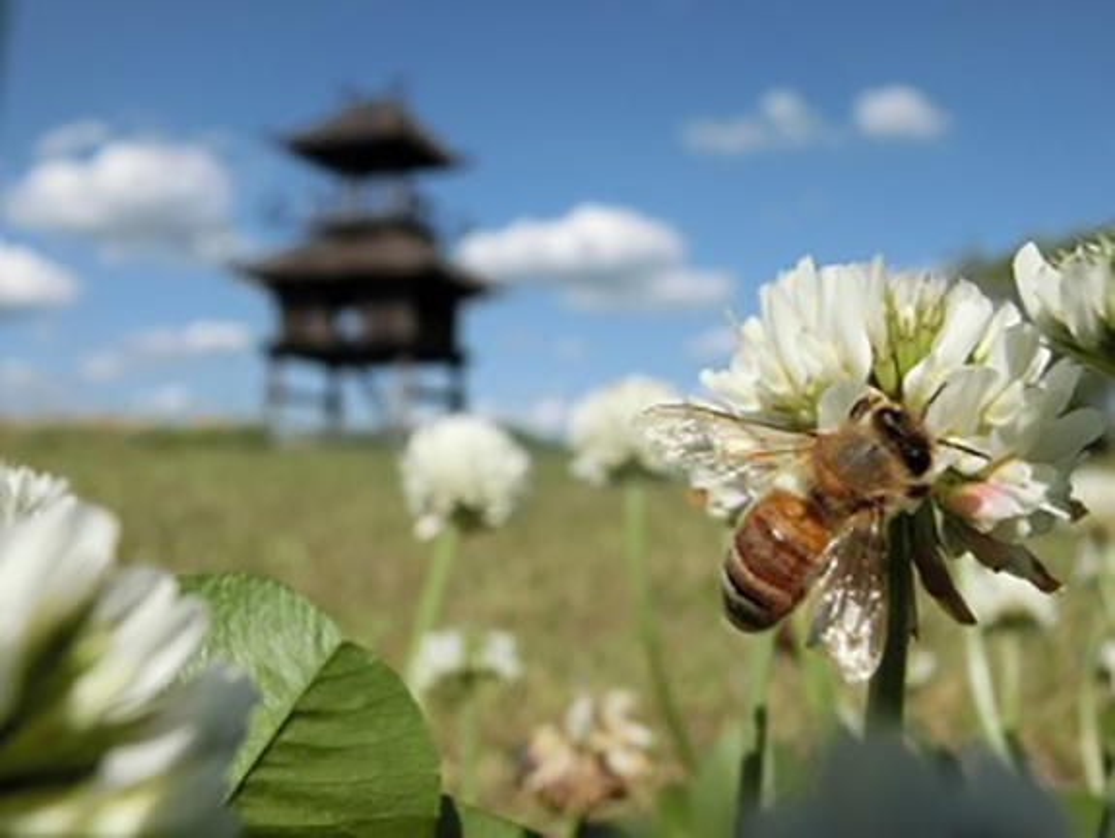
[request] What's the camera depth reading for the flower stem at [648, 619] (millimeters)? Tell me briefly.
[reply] 424 mm from the camera.
